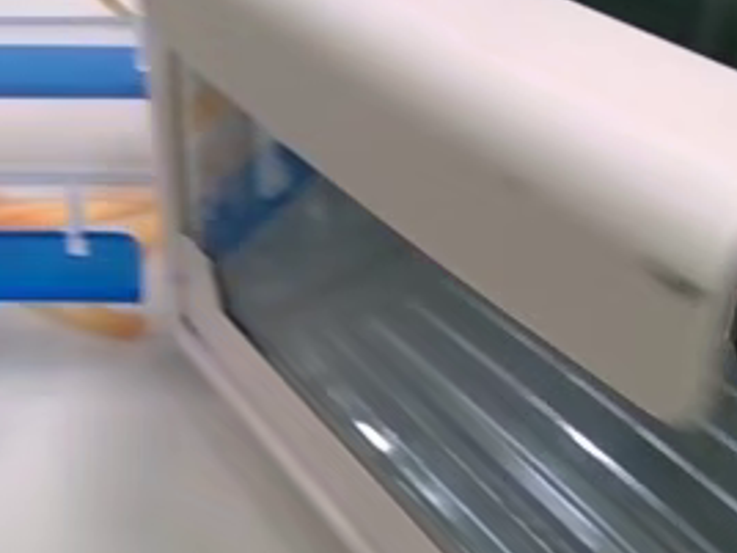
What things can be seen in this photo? There is a cream-coloured frame around a shiny ridged grey surface, with blue-edged shelves holding blurry orange items at the left.
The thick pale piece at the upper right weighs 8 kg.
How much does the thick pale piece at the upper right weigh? The thick pale piece weighs 8 kg.
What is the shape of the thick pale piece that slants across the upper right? A long bar with rounded edges
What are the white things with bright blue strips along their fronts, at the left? Shelves
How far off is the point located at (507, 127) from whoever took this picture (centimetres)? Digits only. 11.9
